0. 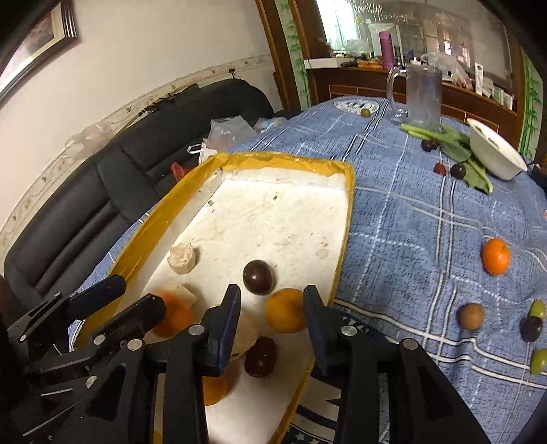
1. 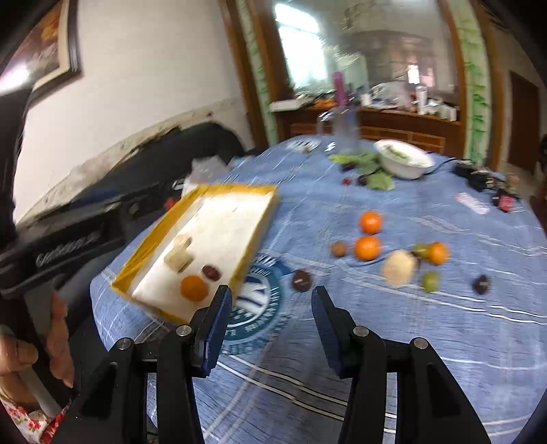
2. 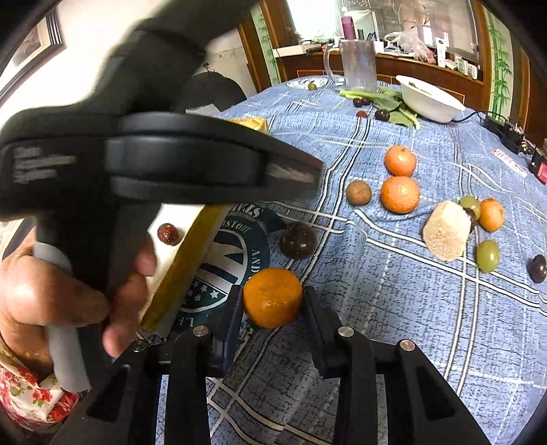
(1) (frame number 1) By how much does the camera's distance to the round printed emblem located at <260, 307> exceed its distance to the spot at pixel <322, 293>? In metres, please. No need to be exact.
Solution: 0.12 m
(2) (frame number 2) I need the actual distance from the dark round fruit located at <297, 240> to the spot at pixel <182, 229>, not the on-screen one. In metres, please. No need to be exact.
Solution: 0.13 m
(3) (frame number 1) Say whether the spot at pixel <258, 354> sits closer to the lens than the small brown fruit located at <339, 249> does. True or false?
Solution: true
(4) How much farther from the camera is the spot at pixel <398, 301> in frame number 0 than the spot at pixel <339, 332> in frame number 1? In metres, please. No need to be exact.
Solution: 0.06 m
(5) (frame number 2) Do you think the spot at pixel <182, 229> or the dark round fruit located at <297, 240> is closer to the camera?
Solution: the dark round fruit located at <297, 240>
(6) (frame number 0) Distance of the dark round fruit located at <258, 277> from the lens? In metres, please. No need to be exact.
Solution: 0.16 m
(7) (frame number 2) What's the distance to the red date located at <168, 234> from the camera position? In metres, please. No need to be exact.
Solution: 0.18 m
